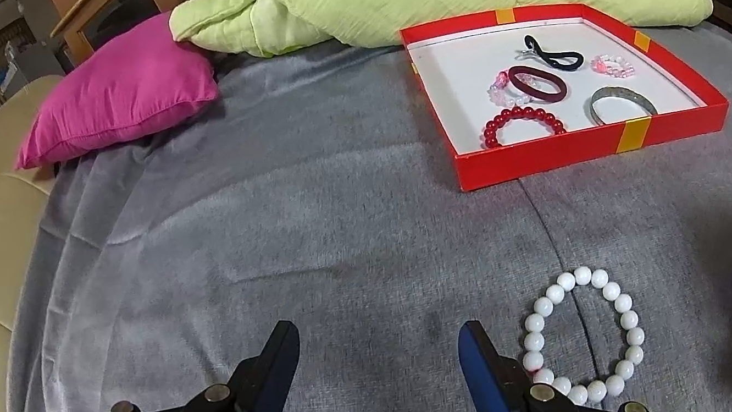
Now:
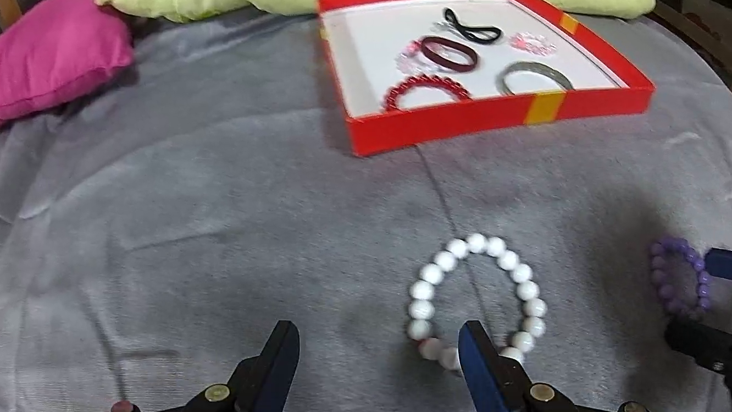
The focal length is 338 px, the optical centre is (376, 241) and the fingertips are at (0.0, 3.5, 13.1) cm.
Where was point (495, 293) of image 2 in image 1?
[600, 324]
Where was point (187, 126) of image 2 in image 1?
[285, 161]
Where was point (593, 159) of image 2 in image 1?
[681, 184]
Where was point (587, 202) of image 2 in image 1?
[679, 229]
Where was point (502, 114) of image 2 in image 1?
[595, 144]
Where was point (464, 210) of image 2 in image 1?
[569, 243]
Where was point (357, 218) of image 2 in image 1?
[469, 253]
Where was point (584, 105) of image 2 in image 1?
[668, 129]
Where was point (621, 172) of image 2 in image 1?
[707, 195]
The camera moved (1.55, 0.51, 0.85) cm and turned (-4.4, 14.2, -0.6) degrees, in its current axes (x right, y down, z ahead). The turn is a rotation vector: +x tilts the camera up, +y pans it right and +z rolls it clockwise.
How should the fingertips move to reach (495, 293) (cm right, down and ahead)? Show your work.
Match in image 1: (600, 324)
Lens distortion: too large to triangulate
Depth ≈ 15.0 cm
Right of the camera ≈ 5.6 cm
Down from the camera ≈ 2.4 cm
From the fingertips = (right, down, depth) − fingertips = (5.6, 2.4, 15.0) − (0.0, 3.5, 13.1) = (5.6, -1.1, 1.9) cm
Would the fingertips close on that exact spot? no
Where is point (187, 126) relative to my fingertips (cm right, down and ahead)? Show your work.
Match in image 1: (285, 161)
Lens distortion: too large to triangulate
Depth ≈ 25.0 cm
Right of the camera ≈ -16.5 cm
Down from the camera ≈ -10.1 cm
From the fingertips = (right, down, depth) − fingertips = (-16.5, -10.1, 25.0) − (0.0, 3.5, 13.1) = (-16.5, -13.6, 11.9) cm
Would the fingertips close on that exact spot? no
